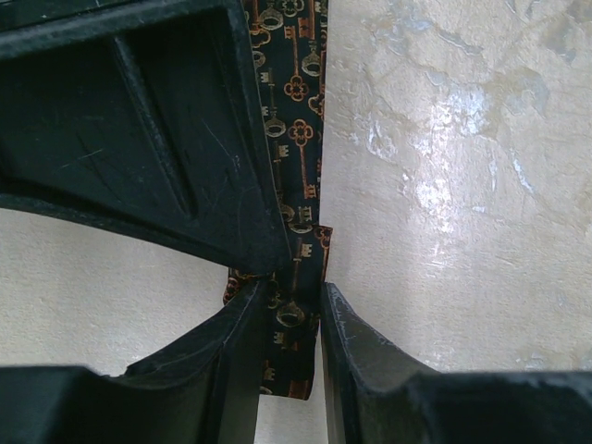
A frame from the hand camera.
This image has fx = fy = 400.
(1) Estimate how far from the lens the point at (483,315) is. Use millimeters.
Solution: 169 mm.
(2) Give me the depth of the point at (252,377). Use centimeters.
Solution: 11.4 cm.
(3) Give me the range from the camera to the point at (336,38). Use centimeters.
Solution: 17.9 cm.
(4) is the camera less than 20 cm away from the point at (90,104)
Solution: Yes.
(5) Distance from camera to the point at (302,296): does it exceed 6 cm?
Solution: Yes.
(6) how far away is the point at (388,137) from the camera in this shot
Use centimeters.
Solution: 17.6 cm.
